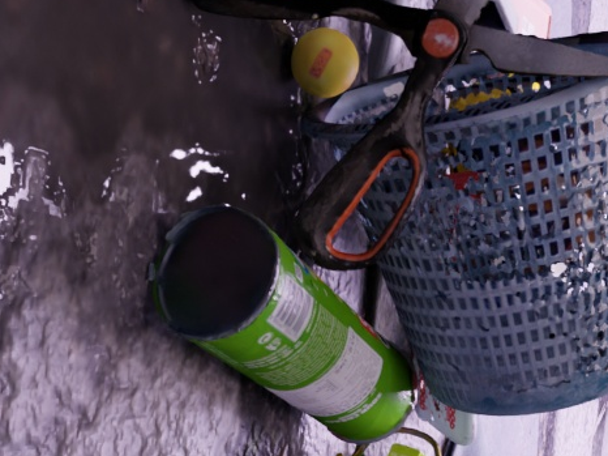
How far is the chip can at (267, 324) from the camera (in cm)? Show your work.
Opposite edges: (164, 244), (413, 404)
Actual span across the view ~ 16.6 cm
Span in pixels = sqrt((413 - 164)**2 + (404 - 244)**2) = 296 px
Focal length ~ 1200 px
Distance from the camera = focal length * actual span / span in pixels = 1200 * 16.6 / 296 = 67.3 cm
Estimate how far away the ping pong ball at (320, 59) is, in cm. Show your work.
Opposite edges: (325, 27), (325, 99)
Actual span across the view ~ 4.3 cm
Span in pixels = 99 - 27 = 72 px
Distance from the camera = focal length * actual span / span in pixels = 1200 * 4.3 / 72 = 71.7 cm
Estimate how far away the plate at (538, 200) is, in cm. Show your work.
Opposite edges: (534, 79), (534, 297)
Actual span across the view ~ 17.4 cm
Span in pixels = 297 - 79 = 218 px
Distance from the camera = focal length * actual span / span in pixels = 1200 * 17.4 / 218 = 95.8 cm
